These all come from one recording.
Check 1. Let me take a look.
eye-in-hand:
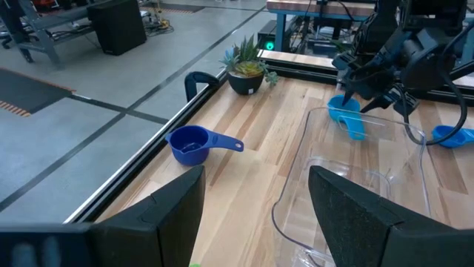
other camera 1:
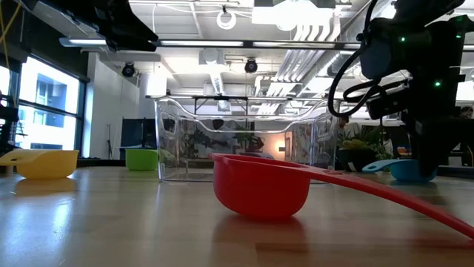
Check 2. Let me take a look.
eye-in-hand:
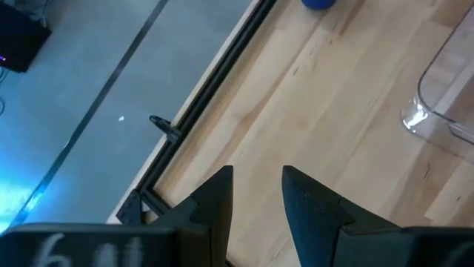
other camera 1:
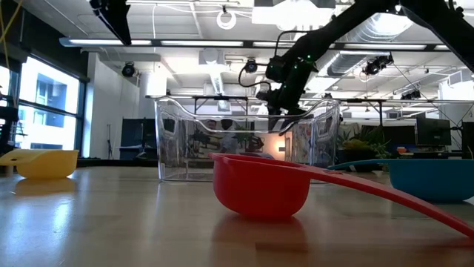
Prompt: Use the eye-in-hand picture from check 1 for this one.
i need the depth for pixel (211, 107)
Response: Estimated at 60.8 cm.

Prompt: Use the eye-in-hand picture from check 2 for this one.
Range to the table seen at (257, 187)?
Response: It's about 38.4 cm away.

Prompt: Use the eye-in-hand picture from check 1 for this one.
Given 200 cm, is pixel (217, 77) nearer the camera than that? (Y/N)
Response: Y

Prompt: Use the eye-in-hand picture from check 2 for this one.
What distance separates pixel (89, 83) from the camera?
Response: 186.8 cm.

